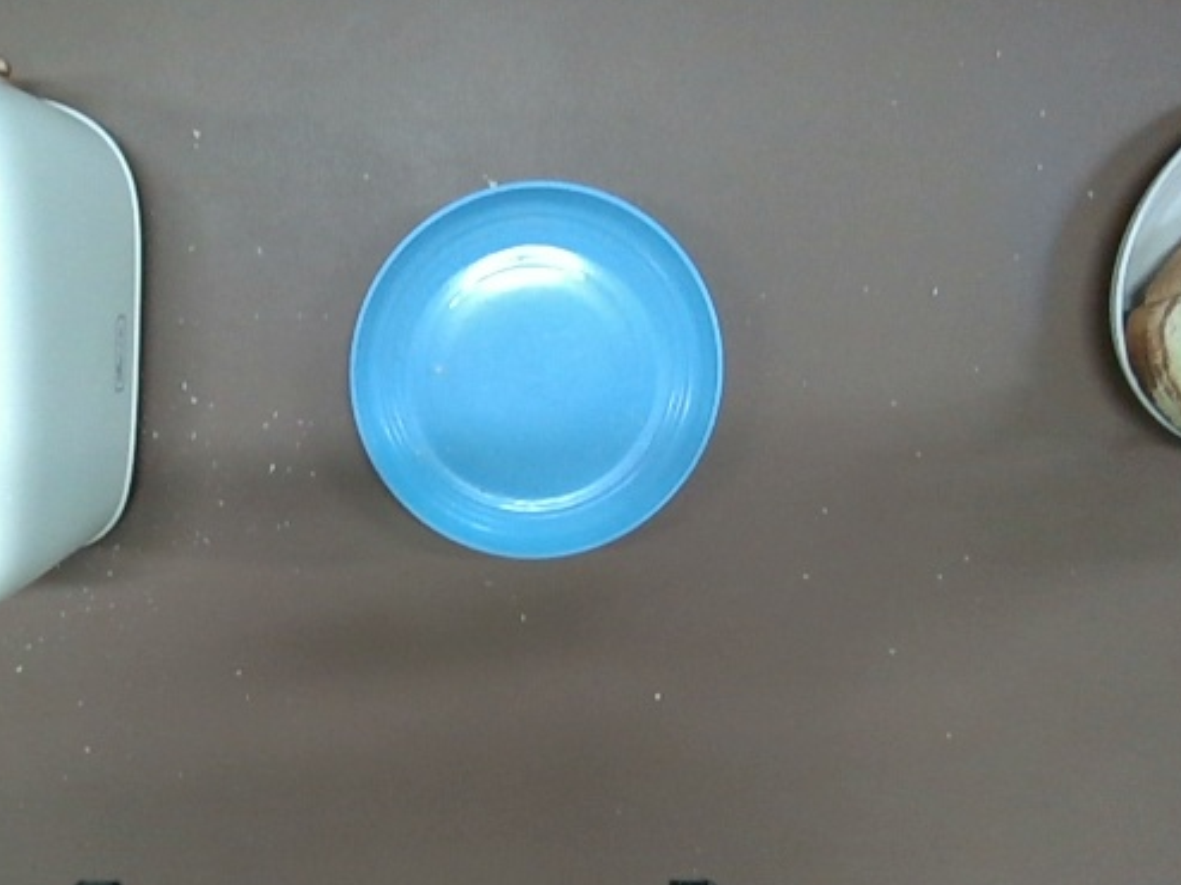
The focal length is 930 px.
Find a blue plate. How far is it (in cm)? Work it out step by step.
Position in the image: (536, 367)
Opposite edges: (347, 369), (725, 369)
Size in pixels = 725 − 347 = 378 px
True size ≈ 20.1 cm
Depth = focal length × true size ÷ size in pixels = 930 × 20.1 ÷ 378 = 49.5 cm
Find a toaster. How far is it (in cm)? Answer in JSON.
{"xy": [22, 326], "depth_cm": 35.6}
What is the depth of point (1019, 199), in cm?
50.0
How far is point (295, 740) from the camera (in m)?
0.574
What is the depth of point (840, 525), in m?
0.547
